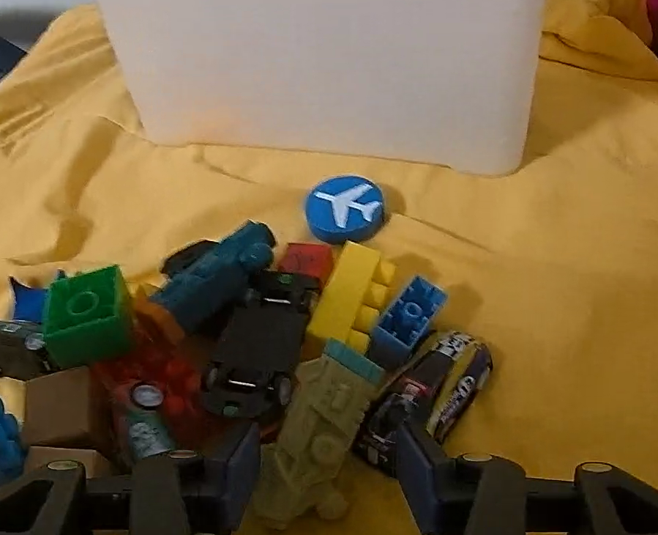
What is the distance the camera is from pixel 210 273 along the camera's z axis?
20.2 centimetres

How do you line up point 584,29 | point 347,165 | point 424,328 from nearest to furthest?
point 424,328 → point 347,165 → point 584,29

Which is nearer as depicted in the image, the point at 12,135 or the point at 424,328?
the point at 424,328

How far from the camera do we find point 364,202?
10.31 inches

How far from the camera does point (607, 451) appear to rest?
0.545ft

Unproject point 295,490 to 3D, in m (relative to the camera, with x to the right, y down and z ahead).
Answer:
(-0.011, 0.069, 0.159)

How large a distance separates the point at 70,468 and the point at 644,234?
0.829 feet

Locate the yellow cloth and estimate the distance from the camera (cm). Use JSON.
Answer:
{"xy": [591, 325], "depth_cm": 20.2}

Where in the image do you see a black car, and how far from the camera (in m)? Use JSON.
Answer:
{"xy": [258, 349], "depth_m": 0.187}

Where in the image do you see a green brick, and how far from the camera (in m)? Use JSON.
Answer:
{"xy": [86, 314], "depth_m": 0.186}

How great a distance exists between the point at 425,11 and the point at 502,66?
0.04m

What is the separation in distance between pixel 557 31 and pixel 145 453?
38.0cm

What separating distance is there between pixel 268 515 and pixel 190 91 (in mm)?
240

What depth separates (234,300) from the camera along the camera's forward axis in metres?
0.20

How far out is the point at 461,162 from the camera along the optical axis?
0.933ft

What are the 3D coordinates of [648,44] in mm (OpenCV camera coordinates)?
(273, -197, 384)

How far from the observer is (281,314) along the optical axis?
0.646ft

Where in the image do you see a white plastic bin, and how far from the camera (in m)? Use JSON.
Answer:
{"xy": [327, 32], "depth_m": 0.249}

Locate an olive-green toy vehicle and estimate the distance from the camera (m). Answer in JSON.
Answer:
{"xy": [317, 434], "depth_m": 0.163}

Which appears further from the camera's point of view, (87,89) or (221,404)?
(87,89)

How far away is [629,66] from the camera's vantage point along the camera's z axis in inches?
12.91

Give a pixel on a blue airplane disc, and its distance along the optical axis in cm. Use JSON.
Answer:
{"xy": [345, 207], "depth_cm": 26.2}

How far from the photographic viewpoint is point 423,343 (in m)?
0.20
